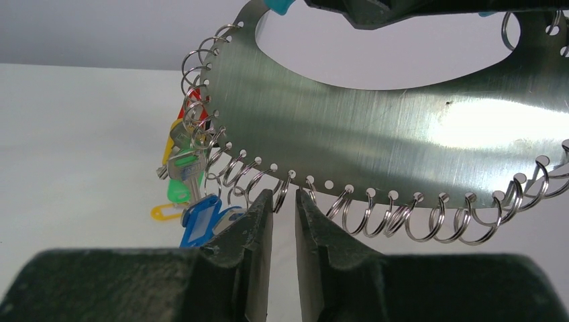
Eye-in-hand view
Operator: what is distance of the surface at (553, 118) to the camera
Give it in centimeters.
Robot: 11.9
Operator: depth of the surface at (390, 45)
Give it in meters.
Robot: 0.591
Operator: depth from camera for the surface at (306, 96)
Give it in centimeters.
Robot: 14.5
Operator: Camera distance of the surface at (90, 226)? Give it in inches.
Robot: 11.4
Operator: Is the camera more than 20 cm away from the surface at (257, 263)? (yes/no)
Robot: no
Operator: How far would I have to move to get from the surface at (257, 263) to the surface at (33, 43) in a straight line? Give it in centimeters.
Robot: 63.5
